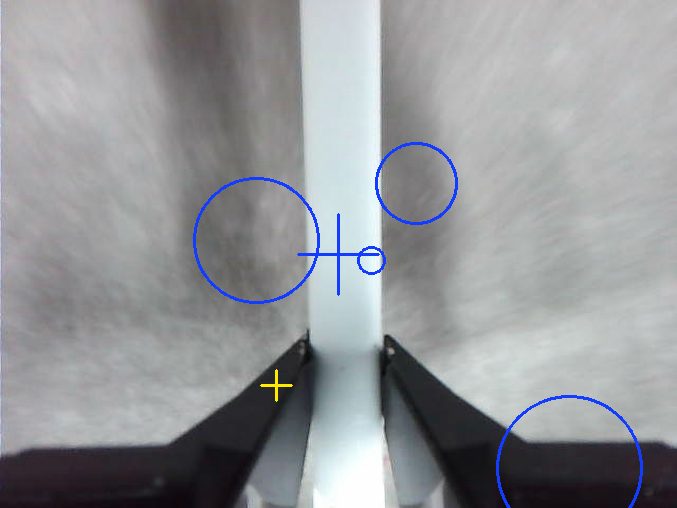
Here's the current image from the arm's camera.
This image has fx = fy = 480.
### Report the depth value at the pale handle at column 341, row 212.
110 mm

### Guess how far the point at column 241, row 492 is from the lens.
72 mm

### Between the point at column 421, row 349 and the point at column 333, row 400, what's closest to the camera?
the point at column 333, row 400

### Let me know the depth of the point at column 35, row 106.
153 mm

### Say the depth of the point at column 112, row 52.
155 mm

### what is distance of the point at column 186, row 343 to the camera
157 mm

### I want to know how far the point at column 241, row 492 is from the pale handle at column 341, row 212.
61 mm

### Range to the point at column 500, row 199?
165 mm

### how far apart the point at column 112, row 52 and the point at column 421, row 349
140 mm

